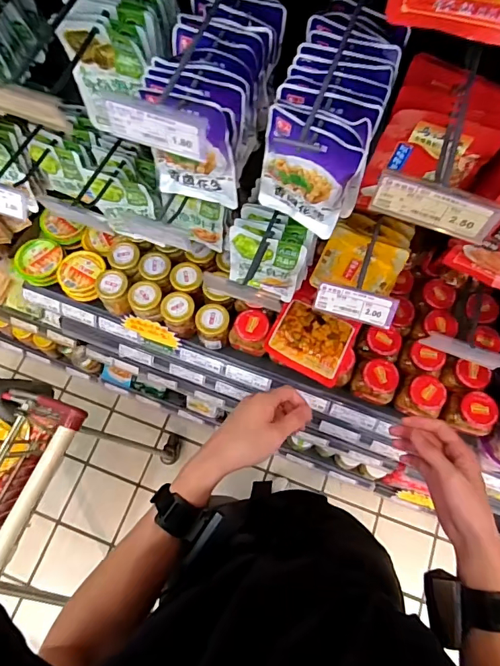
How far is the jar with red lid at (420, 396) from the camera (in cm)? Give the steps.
Edges: (395, 397), (447, 396)
Real size ≈ 9.7 cm
Apparent size = √((447 - 395)² + (397 - 396)²) = 52 px
Focal length ≈ 440 px
Depth = focal length · real size / apparent size = 440 · 9.7 / 52 = 82.1 cm
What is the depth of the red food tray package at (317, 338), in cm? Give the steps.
Edges: (272, 326), (346, 357)
Real size ≈ 15.0 cm
Apparent size = √((346 - 272)² + (357 - 326)²) = 80 px
Depth = focal length · real size / apparent size = 440 · 15.0 / 80 = 82.5 cm
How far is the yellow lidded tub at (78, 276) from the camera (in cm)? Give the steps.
Edges: (81, 250), (81, 302)
Real size ≈ 10.8 cm
Apparent size = 302 - 250 = 52 px
Depth = focal length · real size / apparent size = 440 · 10.8 / 52 = 91.4 cm
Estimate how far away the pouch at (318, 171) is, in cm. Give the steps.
Edges: (265, 137), (358, 192)
Real size ≈ 11.8 cm
Apparent size = √((358 - 265)² + (192 - 137)²) = 108 px
Depth = focal length · real size / apparent size = 440 · 11.8 / 108 = 48.1 cm
